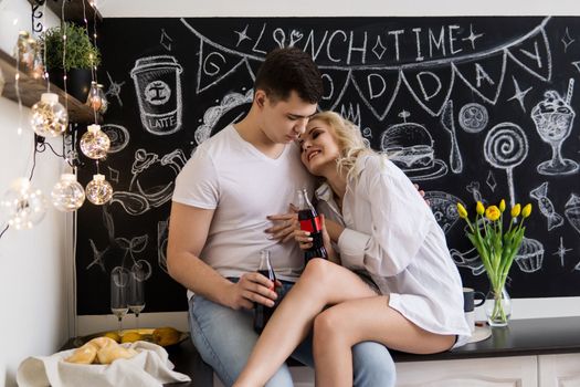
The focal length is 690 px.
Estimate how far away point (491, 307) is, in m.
2.348
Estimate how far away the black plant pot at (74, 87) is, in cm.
189.7
